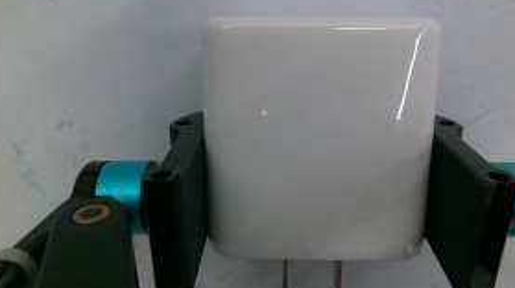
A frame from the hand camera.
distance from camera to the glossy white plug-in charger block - 6.8 cm
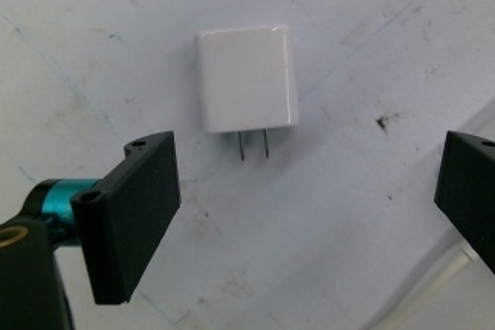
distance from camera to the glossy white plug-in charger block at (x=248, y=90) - 15.4 cm
